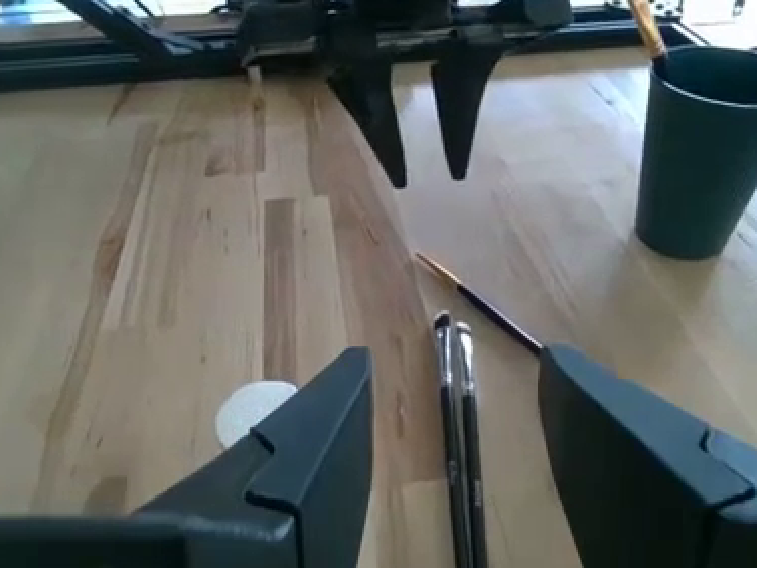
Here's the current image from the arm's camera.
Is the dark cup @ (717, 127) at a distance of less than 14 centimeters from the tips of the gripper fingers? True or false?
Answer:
False
